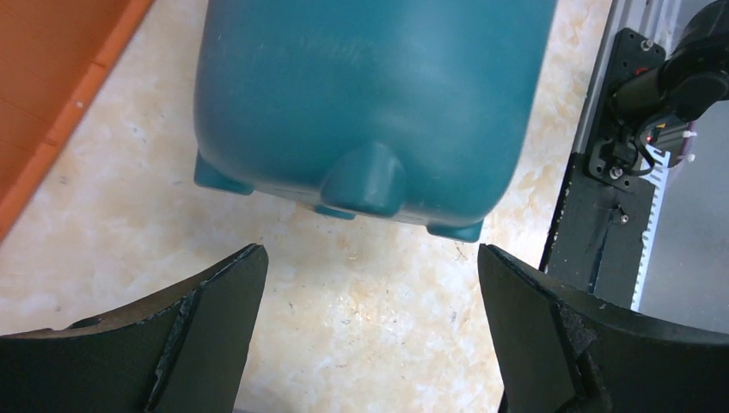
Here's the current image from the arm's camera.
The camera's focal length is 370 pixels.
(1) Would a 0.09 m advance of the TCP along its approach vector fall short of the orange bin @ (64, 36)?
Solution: yes
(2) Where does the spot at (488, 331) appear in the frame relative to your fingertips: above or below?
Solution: below
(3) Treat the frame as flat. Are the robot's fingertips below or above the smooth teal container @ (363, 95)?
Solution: below
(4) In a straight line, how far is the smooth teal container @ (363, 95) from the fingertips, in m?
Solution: 0.064 m
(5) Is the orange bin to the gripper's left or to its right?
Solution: left
